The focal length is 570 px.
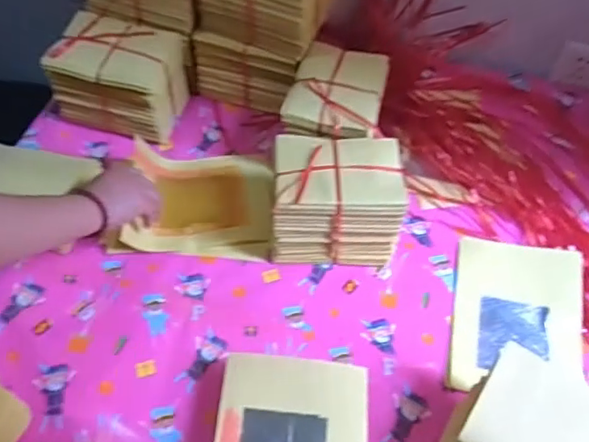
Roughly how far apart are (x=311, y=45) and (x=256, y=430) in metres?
0.529

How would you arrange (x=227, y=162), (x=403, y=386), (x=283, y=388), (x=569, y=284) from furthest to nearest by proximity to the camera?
(x=227, y=162) → (x=569, y=284) → (x=403, y=386) → (x=283, y=388)

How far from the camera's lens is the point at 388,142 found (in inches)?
29.09

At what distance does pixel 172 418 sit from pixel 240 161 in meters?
0.383

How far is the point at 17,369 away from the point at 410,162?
0.626 m

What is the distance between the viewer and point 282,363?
621 millimetres

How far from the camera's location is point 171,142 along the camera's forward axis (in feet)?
2.917

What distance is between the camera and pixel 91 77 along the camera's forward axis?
2.596ft

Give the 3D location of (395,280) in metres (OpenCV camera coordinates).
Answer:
(0.139, 0.081, 0.775)

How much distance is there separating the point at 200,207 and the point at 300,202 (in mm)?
223

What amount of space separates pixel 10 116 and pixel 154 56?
0.450 metres

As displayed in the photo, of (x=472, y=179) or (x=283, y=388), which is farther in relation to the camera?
(x=472, y=179)

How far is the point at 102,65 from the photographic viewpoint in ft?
2.624

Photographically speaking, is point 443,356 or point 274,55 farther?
point 274,55

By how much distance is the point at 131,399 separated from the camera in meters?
0.650

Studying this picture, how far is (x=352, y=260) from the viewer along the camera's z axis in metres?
0.772

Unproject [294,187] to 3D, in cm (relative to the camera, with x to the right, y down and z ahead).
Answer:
(0.0, -4.1, 68.6)

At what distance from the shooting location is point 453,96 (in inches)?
38.67

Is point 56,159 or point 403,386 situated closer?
point 403,386

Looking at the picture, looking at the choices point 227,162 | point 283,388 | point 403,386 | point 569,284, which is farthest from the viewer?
point 227,162

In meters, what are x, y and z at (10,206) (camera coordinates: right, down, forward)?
(-0.276, -0.014, 0.550)

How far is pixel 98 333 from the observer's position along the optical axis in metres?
0.699

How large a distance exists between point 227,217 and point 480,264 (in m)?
0.369
